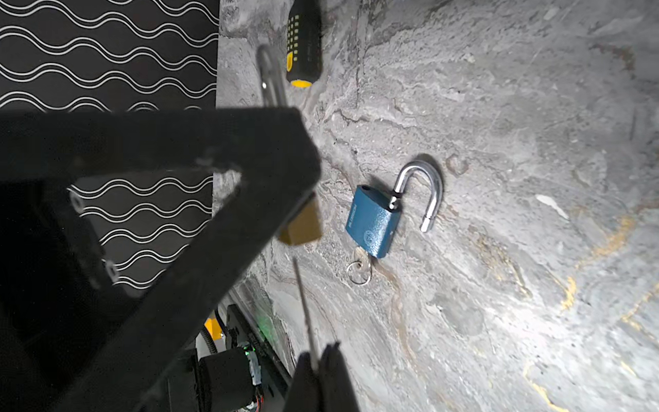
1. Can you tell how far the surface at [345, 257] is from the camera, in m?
I'd estimate 0.286m.
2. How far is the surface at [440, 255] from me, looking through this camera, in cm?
It's roughly 20.8cm from the lens.
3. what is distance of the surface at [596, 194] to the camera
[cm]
I'd say 14.2cm.
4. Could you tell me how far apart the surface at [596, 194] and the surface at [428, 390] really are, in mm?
Estimated: 146mm.
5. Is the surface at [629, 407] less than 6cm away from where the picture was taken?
nope
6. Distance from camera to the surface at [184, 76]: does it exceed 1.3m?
nope
